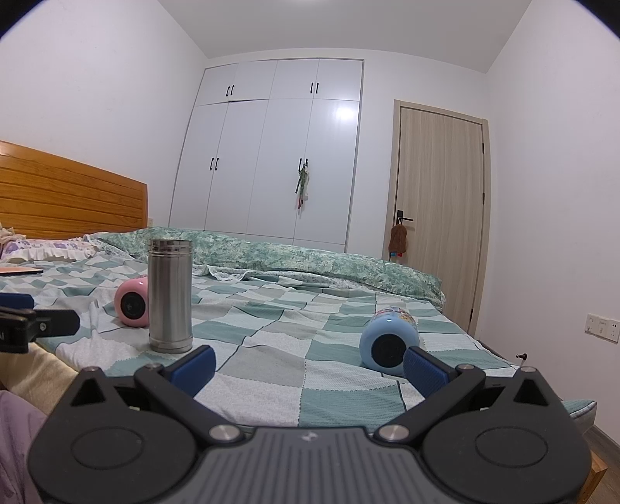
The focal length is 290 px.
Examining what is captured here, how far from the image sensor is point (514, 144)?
164.5 cm

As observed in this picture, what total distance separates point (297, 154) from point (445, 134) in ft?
4.327

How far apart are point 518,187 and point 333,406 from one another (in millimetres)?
2185

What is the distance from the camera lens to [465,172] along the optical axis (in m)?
2.101

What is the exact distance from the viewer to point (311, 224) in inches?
91.33

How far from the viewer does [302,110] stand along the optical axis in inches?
89.16

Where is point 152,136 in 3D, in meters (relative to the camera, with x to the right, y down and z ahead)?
(-1.401, -1.246, 2.013)

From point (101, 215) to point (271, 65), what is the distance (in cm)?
210.5

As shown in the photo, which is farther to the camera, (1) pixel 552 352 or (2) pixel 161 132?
(2) pixel 161 132

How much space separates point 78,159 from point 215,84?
66.69 inches

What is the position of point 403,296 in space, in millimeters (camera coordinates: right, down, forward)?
(352, 66, 1082)

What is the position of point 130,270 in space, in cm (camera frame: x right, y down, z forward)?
(-70.6, -3.4, 95.2)

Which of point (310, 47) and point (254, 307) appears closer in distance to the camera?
point (254, 307)

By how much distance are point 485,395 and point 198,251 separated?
139.7cm

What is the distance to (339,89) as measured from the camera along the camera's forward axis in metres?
2.204

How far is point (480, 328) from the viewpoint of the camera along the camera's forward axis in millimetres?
2124

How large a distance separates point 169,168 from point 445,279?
2.665m

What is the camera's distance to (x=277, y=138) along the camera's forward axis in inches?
91.10

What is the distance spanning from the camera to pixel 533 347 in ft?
4.394

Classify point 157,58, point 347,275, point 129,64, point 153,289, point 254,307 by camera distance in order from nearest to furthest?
point 153,289
point 254,307
point 347,275
point 129,64
point 157,58

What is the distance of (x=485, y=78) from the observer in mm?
1968

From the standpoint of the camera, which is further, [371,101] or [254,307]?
[371,101]

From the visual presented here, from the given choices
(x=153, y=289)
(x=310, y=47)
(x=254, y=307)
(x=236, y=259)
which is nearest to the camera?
(x=153, y=289)
